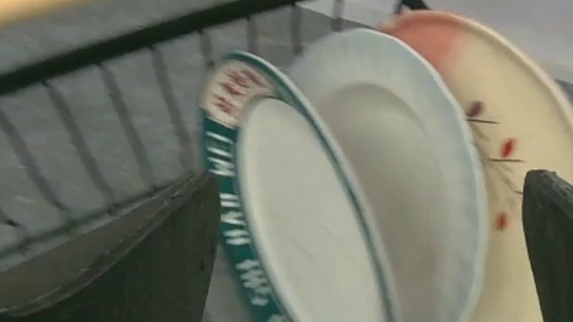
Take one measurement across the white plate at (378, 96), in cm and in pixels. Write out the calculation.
True size ≈ 15.5 cm
Edges: (351, 30), (465, 321)
Size in pixels = √((465 − 351)² + (321 − 30)²) = 313 px
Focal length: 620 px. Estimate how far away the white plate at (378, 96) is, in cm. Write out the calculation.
Depth = focal length × true size / size in pixels = 620 × 15.5 / 313 = 30.7 cm
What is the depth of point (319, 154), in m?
0.270
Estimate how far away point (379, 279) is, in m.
0.251
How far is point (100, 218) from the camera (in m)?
0.410
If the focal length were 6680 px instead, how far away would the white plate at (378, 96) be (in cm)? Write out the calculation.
Depth = focal length × true size / size in pixels = 6680 × 15.5 / 313 = 330.8 cm
